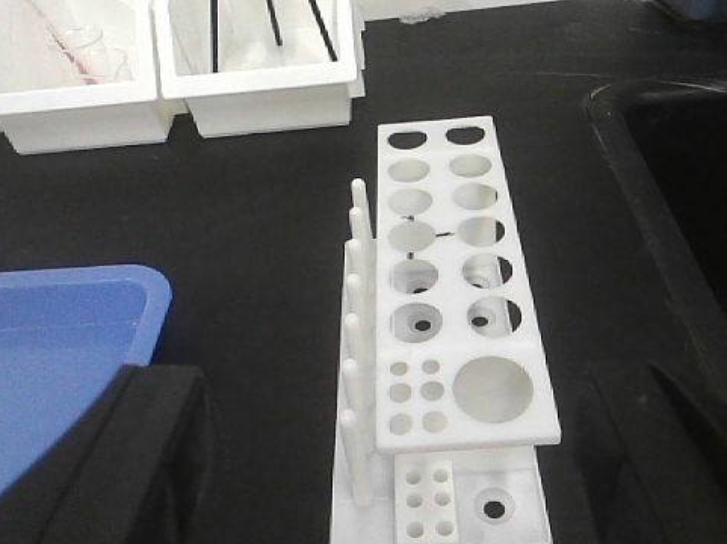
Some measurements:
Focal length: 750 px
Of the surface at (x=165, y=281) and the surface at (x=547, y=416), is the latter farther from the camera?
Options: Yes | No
No
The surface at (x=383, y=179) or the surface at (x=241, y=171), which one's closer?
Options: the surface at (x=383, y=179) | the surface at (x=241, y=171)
the surface at (x=383, y=179)
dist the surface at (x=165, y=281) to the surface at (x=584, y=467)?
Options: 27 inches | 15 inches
15 inches
